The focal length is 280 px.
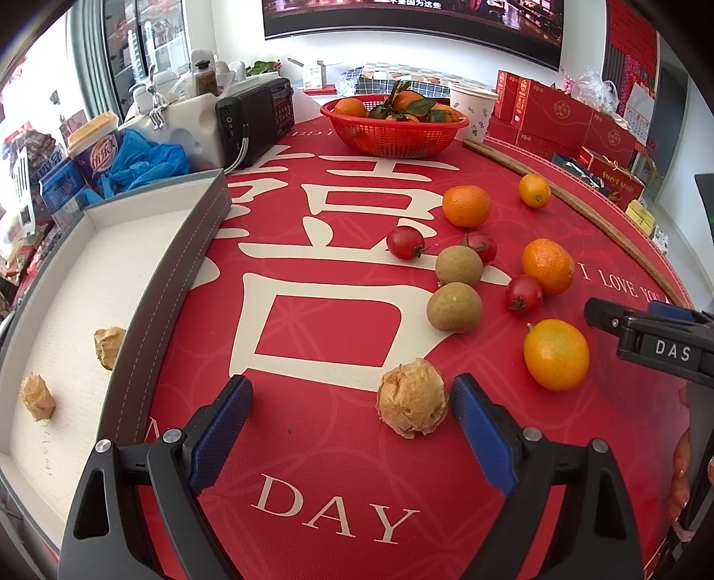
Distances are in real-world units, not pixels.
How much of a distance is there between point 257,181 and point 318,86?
1.594 metres

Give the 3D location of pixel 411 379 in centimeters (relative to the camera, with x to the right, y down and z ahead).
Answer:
(2.3, 2.7, 9.7)

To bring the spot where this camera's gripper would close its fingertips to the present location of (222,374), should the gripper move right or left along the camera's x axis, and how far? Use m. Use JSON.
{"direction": "left", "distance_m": 0.064}

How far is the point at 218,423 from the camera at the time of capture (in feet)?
0.260

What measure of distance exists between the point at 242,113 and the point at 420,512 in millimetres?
339

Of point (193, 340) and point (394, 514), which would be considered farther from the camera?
point (193, 340)

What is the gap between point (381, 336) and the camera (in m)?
0.136

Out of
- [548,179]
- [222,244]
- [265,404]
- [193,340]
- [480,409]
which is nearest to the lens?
[480,409]

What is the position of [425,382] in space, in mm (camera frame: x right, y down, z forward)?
(28, 29, 96)

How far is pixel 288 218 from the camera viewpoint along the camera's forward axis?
0.199 m

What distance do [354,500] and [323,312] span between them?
3.71 inches

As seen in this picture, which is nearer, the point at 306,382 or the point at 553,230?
the point at 306,382

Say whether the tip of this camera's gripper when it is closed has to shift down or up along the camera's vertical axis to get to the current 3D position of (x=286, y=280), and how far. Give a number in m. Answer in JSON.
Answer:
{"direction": "up", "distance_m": 0.049}

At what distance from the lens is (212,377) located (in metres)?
0.123

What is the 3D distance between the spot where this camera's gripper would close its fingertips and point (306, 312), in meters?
0.042

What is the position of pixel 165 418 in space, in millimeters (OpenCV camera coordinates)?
(-94, 58, 108)

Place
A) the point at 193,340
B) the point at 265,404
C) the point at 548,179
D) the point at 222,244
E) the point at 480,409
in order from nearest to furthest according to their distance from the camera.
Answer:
the point at 480,409 → the point at 265,404 → the point at 193,340 → the point at 222,244 → the point at 548,179

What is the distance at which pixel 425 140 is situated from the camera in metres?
0.231

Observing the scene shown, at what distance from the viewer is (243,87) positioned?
240 millimetres

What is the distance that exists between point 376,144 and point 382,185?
0.057m

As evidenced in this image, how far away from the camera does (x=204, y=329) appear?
0.461ft

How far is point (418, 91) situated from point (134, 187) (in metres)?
1.458

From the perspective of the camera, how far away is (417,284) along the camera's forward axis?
15.6cm

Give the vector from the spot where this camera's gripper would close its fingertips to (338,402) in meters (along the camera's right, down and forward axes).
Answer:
(-0.005, 0.008, -0.015)

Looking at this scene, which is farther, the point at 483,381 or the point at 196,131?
the point at 196,131

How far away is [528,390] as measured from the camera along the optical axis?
11.3 cm

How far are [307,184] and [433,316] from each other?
0.175 meters
